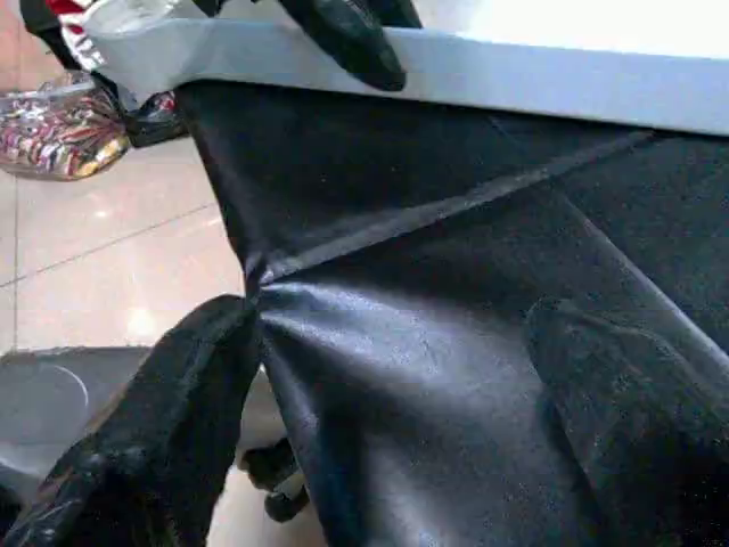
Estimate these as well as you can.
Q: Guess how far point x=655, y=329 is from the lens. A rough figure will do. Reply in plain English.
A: From where the picture was taken, point x=655, y=329 is about 14 centimetres away.
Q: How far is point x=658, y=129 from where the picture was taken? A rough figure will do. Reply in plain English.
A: The distance between the lens and point x=658, y=129 is 20 centimetres.
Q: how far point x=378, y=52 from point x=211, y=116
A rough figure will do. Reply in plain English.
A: The real-world distance between point x=378, y=52 and point x=211, y=116 is approximately 9 centimetres.
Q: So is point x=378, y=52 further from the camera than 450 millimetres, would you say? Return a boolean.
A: False
